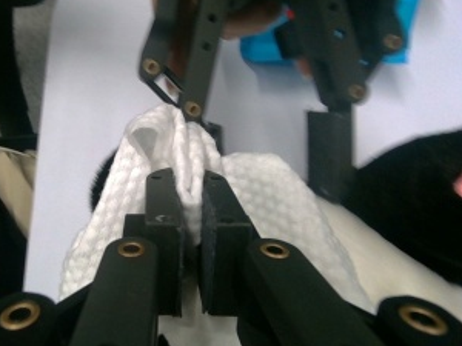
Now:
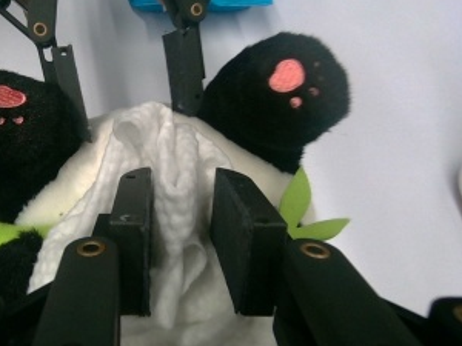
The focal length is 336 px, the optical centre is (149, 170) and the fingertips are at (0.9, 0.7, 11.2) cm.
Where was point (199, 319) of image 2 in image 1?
out of view
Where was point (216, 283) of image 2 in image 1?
out of view
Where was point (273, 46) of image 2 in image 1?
out of view
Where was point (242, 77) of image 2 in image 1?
[418, 177]
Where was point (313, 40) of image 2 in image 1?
out of view
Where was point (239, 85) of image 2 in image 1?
[414, 186]
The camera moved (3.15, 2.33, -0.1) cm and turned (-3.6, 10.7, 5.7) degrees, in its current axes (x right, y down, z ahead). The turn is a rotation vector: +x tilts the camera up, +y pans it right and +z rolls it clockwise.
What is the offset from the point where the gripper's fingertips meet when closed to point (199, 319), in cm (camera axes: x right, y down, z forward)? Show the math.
In image 1: out of view, so can't triangulate
Depth by eye ≈ 9.1 cm
Right of the camera = (x - centre x) · depth / focal length = (199 - 149) · 9.1 / 336 = 1.4 cm
Down from the camera = (y - centre y) · depth / focal length = (319 - 170) · 9.1 / 336 = 4.0 cm
From the fingertips = (right, down, depth) - fingertips = (1.4, 4.0, 9.1) - (0.9, 0.7, 11.2) = (0.5, 3.3, -2.1) cm
Between the fingers? no
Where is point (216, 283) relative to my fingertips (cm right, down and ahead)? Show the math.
In image 1: out of view, so can't triangulate
Depth by eye ≈ 9.3 cm
Right of the camera = (x - centre x) · depth / focal length = (216 - 149) · 9.3 / 336 = 1.9 cm
Down from the camera = (y - centre y) · depth / focal length = (283 - 170) · 9.3 / 336 = 3.1 cm
From the fingertips = (right, down, depth) - fingertips = (1.9, 3.1, 9.3) - (0.9, 0.7, 11.2) = (1.0, 2.4, -1.9) cm
Between the fingers? maybe
